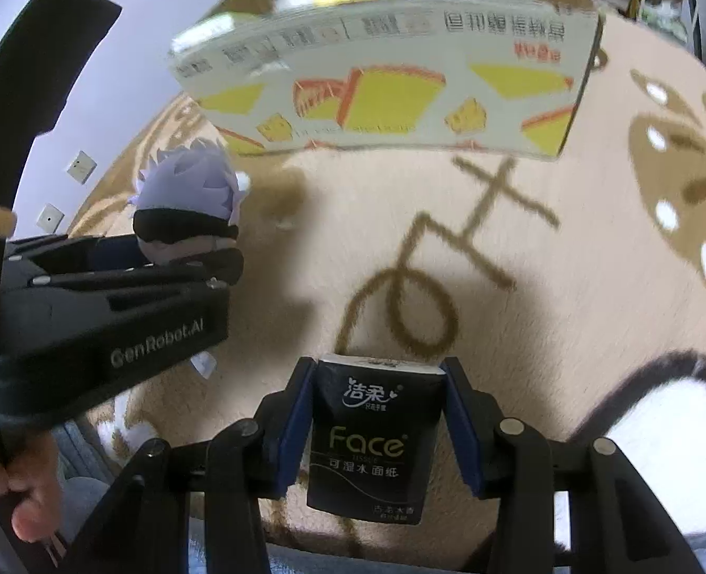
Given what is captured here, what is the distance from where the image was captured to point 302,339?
0.561 ft

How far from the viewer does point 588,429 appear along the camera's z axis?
0.383 feet

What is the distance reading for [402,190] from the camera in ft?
0.618

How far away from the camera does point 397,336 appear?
16.0 centimetres

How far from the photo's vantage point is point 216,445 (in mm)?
67

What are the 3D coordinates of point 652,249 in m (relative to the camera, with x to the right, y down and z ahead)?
(0.179, -0.022, 0.131)

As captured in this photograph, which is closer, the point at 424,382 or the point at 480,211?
the point at 424,382

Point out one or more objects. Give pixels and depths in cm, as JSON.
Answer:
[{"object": "black tissue pack", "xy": [374, 438], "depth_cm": 9.7}, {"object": "plush doll", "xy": [188, 197], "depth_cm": 13.0}]

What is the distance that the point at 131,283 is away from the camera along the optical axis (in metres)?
0.081

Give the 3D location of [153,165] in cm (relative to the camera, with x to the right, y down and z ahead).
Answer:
(-10.3, -6.0, 13.3)

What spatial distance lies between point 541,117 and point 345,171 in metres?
0.128

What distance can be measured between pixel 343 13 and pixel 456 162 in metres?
0.115

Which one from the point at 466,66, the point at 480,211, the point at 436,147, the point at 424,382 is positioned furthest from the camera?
the point at 436,147

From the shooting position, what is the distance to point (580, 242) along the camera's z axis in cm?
14.7

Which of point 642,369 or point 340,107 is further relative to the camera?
point 340,107

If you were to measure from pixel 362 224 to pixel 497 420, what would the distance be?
137mm

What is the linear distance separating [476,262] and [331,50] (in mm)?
135

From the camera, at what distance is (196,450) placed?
70mm
